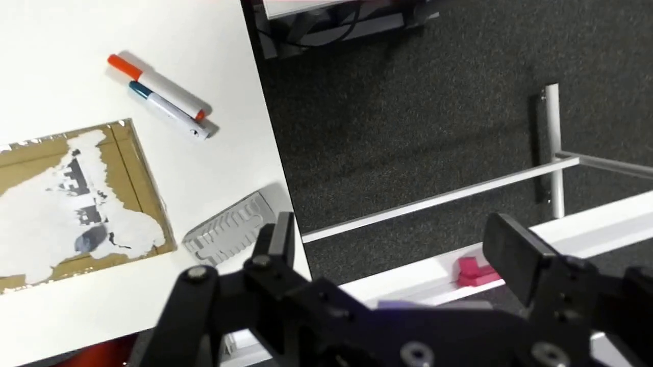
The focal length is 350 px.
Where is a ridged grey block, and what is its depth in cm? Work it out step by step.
Location: (231, 229)
Endpoints: (192, 255), (270, 208)
Span in the image = √((270 - 192)² + (255 - 208)²) = 91 px
Actual span ≈ 13.2 cm
Depth = focal length · actual span / span in the image = 350 · 13.2 / 91 = 50.8 cm
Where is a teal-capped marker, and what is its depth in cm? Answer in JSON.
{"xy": [176, 113], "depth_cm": 49.3}
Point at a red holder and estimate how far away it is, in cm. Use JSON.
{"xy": [476, 273], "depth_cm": 69.5}
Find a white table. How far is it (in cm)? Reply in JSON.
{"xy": [219, 168], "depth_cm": 53.6}
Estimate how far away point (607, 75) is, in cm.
142.0
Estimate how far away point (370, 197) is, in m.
1.390
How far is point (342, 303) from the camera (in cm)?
9.0
